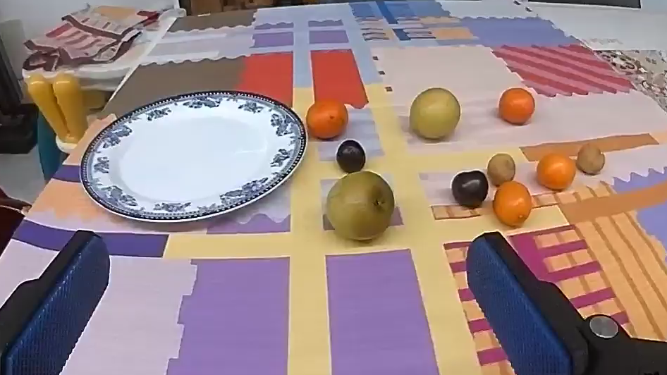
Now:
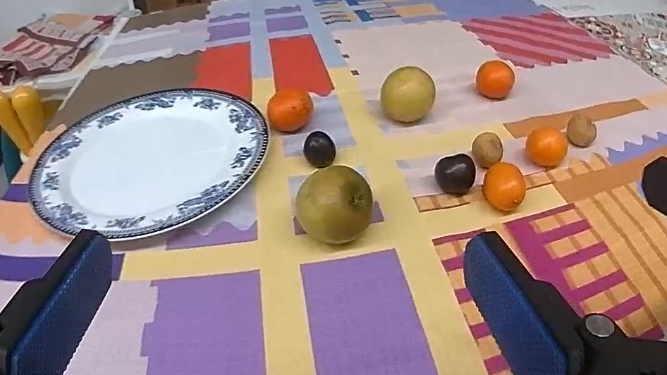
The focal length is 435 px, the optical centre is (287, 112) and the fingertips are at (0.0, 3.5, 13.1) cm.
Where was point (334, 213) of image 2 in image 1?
[359, 213]
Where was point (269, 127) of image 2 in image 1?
[307, 133]
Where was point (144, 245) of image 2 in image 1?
[187, 228]
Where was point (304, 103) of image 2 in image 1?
[341, 113]
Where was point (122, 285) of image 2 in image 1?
[164, 262]
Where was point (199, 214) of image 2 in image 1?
[239, 205]
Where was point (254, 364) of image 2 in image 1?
[277, 338]
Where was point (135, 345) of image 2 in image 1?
[172, 314]
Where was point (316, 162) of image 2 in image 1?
[347, 168]
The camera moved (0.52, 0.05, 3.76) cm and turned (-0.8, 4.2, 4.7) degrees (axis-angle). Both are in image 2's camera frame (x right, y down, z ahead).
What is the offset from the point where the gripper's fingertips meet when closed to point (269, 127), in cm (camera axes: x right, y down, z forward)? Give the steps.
Same point in image 1: (307, 133)
Lens distortion: small
Corrected for the turn = (307, 133) rotated by (0.8, -4.2, -4.7) degrees = (277, 127)
Shift in x = 277 - 269 = 8 px, too small to triangulate
Depth ≈ 39.6 cm
Right of the camera = (x - centre x) * depth / focal length = (269 - 287) * 39.6 / 435 = -1.6 cm
Down from the camera = (y - centre y) * depth / focal length = (127 - 112) * 39.6 / 435 = 1.4 cm
Offset = (right, down, depth) - fingertips = (-1.6, 1.4, 39.6) - (0.0, 3.5, 13.1) = (-1.6, -2.1, 26.5) cm
Is that point where the fingertips would close? no
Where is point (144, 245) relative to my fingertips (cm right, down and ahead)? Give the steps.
Same point in image 1: (187, 228)
Lens distortion: too large to triangulate
Depth ≈ 27.9 cm
Right of the camera ≈ -9.9 cm
Down from the camera ≈ 9.2 cm
Offset = (right, down, depth) - fingertips = (-9.9, 9.2, 27.9) - (0.0, 3.5, 13.1) = (-9.9, 5.7, 14.8) cm
Is that point where the fingertips would close? no
